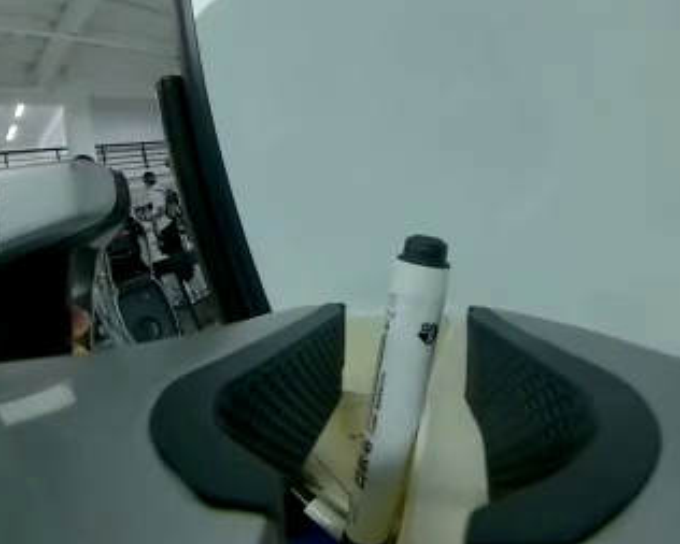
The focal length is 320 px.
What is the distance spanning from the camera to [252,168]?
0.17 m

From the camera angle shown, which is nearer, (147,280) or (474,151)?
(474,151)

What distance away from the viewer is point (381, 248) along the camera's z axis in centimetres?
14.9

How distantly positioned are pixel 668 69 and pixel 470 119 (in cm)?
7.9

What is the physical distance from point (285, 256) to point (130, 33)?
3041 millimetres

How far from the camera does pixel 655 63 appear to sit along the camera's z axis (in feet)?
0.21

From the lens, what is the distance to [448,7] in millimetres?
91

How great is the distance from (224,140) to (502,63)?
155mm

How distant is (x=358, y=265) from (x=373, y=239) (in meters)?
0.02

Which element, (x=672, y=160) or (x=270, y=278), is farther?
(x=270, y=278)

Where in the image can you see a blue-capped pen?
[328, 532]

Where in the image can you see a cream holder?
(452,491)

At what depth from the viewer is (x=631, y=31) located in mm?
62

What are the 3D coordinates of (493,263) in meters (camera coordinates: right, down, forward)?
(0.062, -0.001, 0.124)

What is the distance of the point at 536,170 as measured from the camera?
102 millimetres

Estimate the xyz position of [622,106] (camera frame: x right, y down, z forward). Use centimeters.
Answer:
(9.9, -5.1, 7.6)

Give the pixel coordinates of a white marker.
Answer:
(388, 426)

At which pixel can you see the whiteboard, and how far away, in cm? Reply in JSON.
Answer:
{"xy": [640, 5], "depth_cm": 5.6}

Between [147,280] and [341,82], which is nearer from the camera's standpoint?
[341,82]

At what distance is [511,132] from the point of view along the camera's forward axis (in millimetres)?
101

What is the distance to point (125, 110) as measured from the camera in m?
3.47
